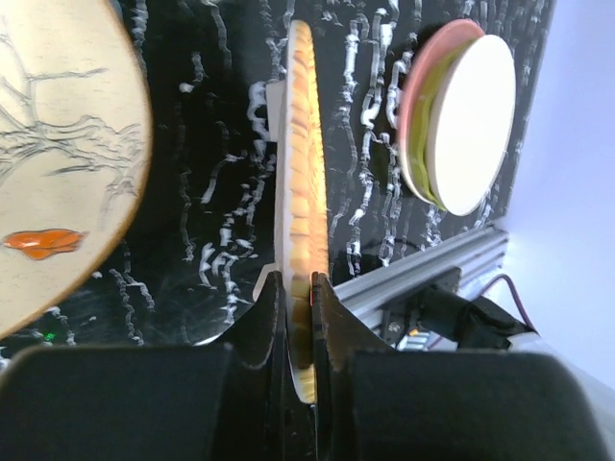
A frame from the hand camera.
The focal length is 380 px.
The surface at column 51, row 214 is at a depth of 17.1 centimetres.
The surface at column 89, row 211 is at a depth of 17.7 centimetres.
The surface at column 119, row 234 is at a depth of 18.2 centimetres.
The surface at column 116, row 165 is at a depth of 17.8 centimetres.
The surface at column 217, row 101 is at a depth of 25.8 centimetres.
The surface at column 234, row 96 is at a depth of 26.6 centimetres.
